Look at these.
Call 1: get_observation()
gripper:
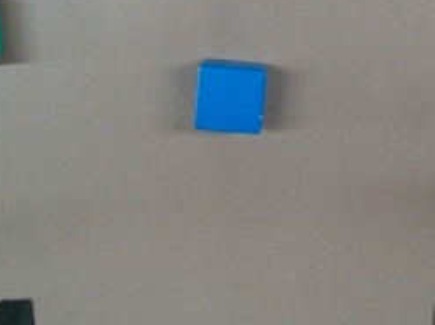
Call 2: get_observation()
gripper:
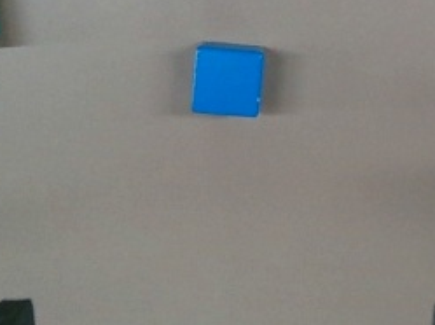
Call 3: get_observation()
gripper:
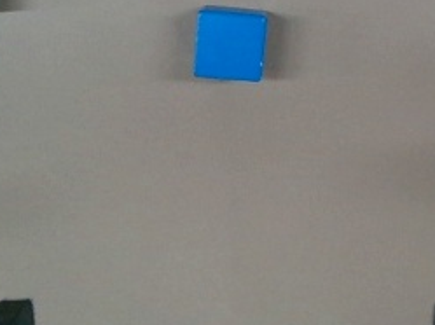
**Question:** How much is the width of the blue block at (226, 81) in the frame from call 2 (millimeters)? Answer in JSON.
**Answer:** {"answer_mm": 52}

